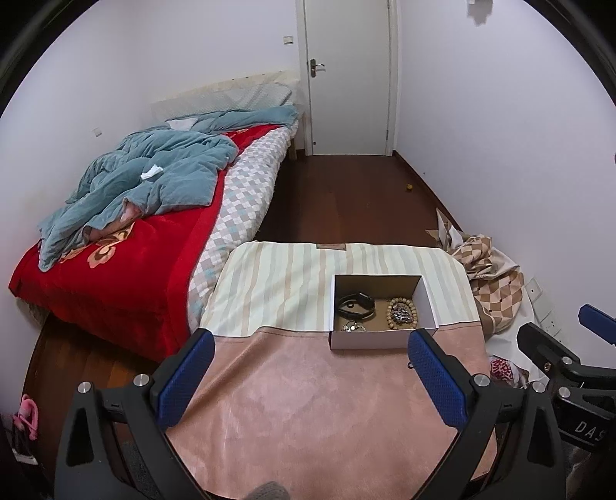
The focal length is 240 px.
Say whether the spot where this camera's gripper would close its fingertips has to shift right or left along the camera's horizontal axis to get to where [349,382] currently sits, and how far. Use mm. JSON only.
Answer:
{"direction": "right", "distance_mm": 67}

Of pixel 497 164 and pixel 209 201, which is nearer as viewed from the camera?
pixel 209 201

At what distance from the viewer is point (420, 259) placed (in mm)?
536

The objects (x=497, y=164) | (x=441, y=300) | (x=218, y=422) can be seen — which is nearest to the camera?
(x=218, y=422)

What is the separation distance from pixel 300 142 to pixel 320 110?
0.40 metres

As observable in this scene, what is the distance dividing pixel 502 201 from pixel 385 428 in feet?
3.53

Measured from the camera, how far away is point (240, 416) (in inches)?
12.10

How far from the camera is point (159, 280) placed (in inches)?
17.85

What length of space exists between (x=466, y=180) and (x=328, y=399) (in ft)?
4.40

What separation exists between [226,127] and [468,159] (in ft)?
5.64

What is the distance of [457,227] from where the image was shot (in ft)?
4.10

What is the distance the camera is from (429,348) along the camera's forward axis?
0.09 m

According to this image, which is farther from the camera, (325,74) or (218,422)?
(325,74)

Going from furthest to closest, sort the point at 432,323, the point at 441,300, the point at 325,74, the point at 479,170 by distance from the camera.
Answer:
the point at 325,74 > the point at 479,170 > the point at 441,300 > the point at 432,323

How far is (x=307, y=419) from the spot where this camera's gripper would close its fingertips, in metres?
0.28

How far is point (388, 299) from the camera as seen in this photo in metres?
0.46

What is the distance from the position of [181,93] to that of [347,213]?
2048 mm

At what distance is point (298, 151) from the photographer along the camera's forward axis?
227.7cm

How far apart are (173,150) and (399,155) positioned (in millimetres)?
2046

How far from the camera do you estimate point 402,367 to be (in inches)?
14.15

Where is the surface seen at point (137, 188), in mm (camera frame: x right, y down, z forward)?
(-618, -261, 653)

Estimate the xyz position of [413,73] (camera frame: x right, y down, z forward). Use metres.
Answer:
(0.862, -1.560, 1.353)

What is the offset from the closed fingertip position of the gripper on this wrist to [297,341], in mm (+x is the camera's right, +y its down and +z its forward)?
(-21, 110, 278)

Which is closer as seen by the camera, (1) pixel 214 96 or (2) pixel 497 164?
(2) pixel 497 164

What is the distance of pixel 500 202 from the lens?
0.81 metres

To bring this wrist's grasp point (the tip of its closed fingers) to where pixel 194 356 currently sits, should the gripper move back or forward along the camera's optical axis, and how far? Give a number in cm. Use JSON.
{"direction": "back", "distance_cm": 4.4}

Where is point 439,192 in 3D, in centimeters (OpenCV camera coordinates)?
(92.4, -48.6, 144.8)
